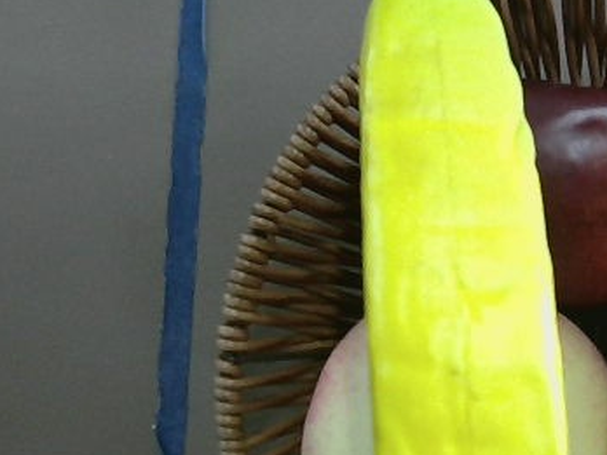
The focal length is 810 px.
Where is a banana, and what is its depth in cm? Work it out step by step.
Location: (457, 265)
Opposite edges: (365, 301), (551, 288)
Span in pixels = sqrt((551 - 365)**2 + (301 - 288)**2) = 186 px
Actual span ~ 3.3 cm
Distance = focal length * actual span / span in pixels = 810 * 3.3 / 186 = 14.4 cm
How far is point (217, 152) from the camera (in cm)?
25.5
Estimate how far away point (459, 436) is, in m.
0.13
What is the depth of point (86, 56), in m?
0.26
